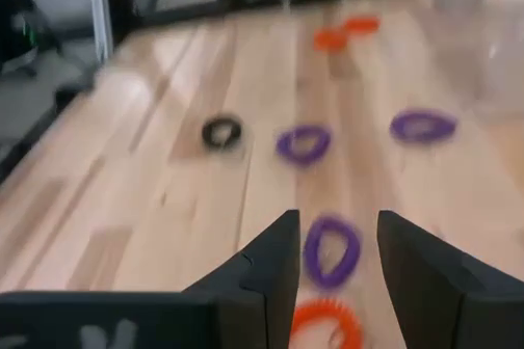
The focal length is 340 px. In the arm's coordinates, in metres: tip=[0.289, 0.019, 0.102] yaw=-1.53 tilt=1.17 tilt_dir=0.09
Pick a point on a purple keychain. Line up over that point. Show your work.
Purple keychain: at (331, 250)
Going straight down, the gripper lands at: (351, 347)
Error right in the image ≈ -0.008 m
Error up in the image ≈ 0.063 m
Image right, in the arm's axes = (cos(yaw), sin(yaw)) = (cos(-1.53), sin(-1.53)) = (0.041, -0.999)
Image up, in the arm's axes = (-sin(yaw), cos(yaw)) = (0.999, 0.041)
Move = error right × image right + error up × image up = -0.008 × (0.041, -0.999) + 0.063 × (0.999, 0.041) = (0.063, 0.011) m
Target = tip + move = (0.289, 0.019) + (0.063, 0.011) = (0.352, 0.030) m
Distance to move = √(0.063² + 0.011²) = 0.064 m
Already lined up (within 0.02 m)? 0.064 ≥ 0.02, so no
